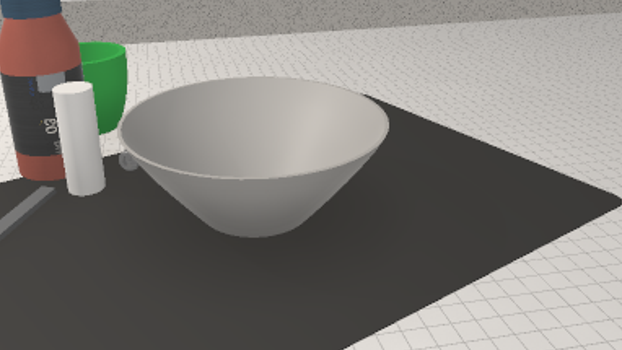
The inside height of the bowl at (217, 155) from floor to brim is 4.6 centimeters.
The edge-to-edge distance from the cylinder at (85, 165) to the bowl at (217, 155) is 2.2 centimeters.
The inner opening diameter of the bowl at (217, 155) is 12.2 centimeters.
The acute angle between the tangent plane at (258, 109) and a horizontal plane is 55°.
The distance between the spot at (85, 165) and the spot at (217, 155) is 6.9 centimeters.
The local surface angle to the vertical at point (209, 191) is 33°.
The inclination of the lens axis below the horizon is 27°.
